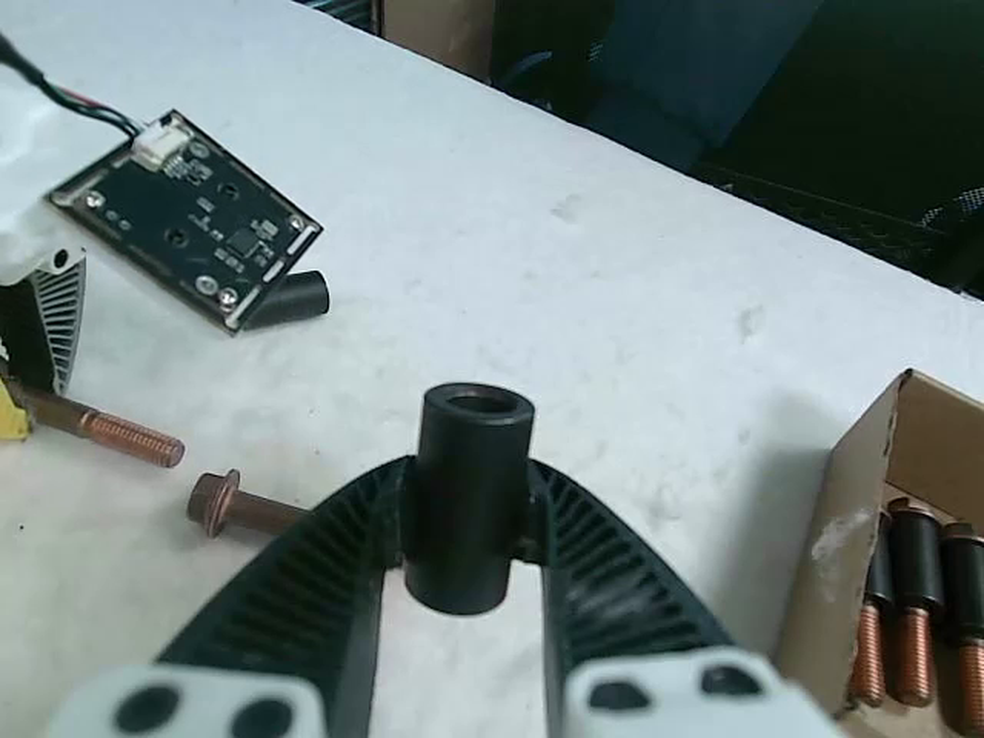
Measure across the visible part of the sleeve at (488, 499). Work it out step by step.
Physical size: about 2.3 cm
Endpoints: (402, 499), (535, 499)
Apparent size = 535 - 402 = 133 px
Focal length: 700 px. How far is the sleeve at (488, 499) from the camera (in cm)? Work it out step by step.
Distance from the camera = focal length * physical size / apparent size = 700 * 2.3 / 133 = 12.1 cm
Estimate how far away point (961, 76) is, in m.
0.391
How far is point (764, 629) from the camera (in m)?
0.224
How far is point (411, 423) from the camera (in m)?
0.253
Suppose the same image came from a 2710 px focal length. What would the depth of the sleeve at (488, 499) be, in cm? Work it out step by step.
Distance from the camera = focal length * physical size / apparent size = 2710 * 2.3 / 133 = 46.9 cm
